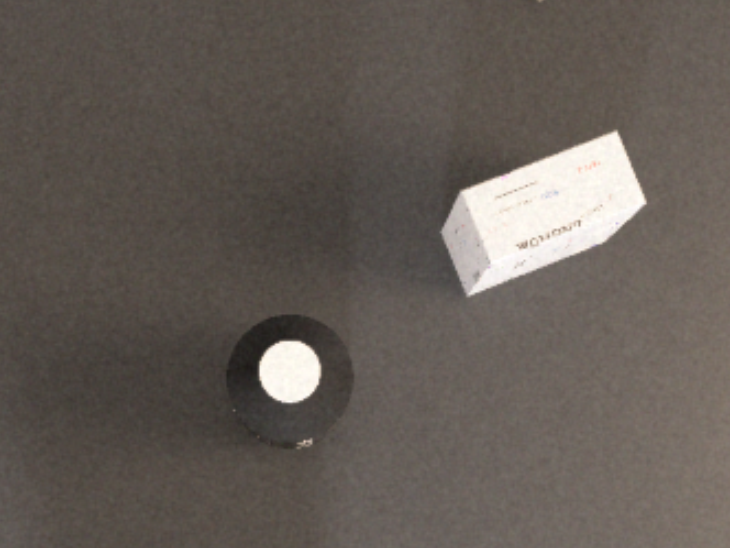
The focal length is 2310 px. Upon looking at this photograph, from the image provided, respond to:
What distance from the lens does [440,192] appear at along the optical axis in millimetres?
1343

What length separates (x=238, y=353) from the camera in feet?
3.94

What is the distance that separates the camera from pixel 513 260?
3.966 ft

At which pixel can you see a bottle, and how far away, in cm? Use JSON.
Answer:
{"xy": [289, 381], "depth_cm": 115.5}

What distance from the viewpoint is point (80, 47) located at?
4.416 ft

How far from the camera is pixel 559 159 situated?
1.18m

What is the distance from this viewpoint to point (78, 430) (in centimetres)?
132.2
